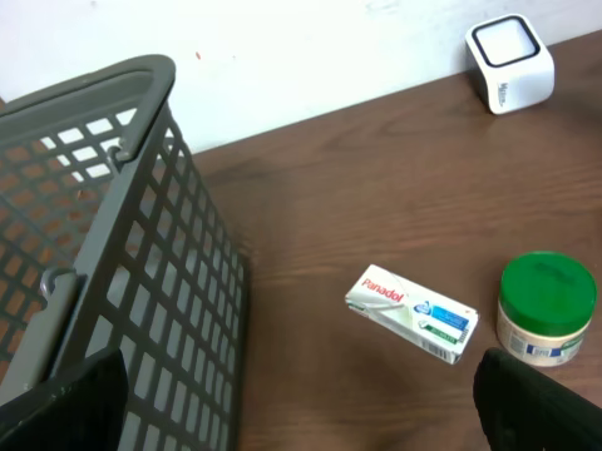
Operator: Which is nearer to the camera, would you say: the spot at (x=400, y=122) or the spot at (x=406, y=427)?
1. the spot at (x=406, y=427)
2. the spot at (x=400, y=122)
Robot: 1.
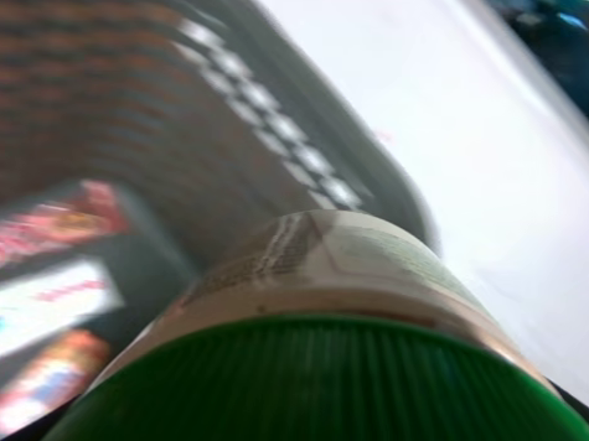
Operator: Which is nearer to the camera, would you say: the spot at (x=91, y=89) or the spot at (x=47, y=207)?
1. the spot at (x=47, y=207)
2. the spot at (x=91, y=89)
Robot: 2.
